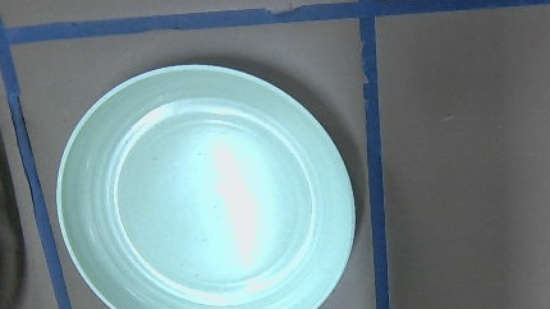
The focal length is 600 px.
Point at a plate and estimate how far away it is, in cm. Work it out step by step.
Position in the image: (206, 210)
Endpoints: (58, 206), (353, 206)
Apparent size = 353 - 58 = 295 px
Actual size ≈ 19.6 cm
Depth = focal length × actual size / apparent size = 600 × 19.6 / 295 = 39.9 cm
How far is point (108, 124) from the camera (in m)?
0.386
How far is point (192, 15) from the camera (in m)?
0.380
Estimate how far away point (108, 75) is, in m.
0.392
